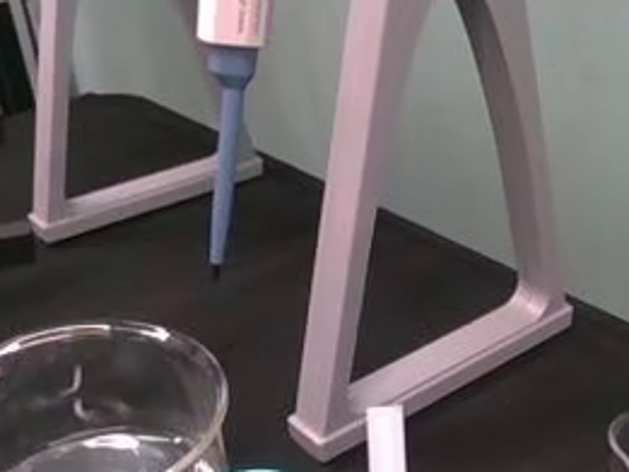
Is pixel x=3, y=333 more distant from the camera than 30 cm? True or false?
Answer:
true
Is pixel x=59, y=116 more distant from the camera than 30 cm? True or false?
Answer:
true
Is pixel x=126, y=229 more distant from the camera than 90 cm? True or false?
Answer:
false
